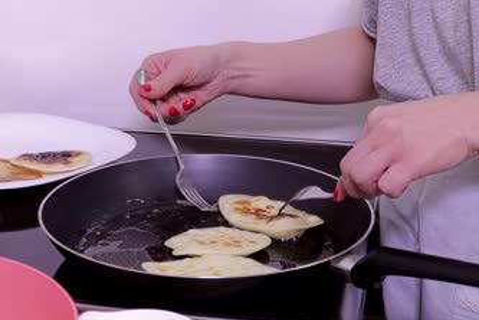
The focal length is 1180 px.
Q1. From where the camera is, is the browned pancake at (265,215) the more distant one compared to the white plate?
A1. no

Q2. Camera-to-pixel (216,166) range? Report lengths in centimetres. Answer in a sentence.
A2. Pixel (216,166) sits about 113.3 cm away.

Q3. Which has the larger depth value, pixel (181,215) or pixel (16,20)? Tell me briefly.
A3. Probably pixel (16,20).

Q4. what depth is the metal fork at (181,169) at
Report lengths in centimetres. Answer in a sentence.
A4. The metal fork at (181,169) sits about 111.0 cm away.

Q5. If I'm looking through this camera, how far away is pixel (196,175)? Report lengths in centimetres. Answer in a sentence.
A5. It's about 112.9 cm away.

